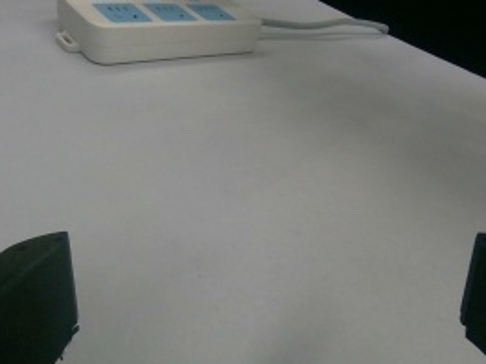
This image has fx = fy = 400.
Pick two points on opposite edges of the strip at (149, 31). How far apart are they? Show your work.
Physical size ≈ 16.9 cm
Edge pixels: (57, 31), (258, 31)
Size in the image = 258 - 57 = 201 px
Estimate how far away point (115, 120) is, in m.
0.247
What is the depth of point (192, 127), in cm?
26.3
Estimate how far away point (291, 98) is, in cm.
32.9
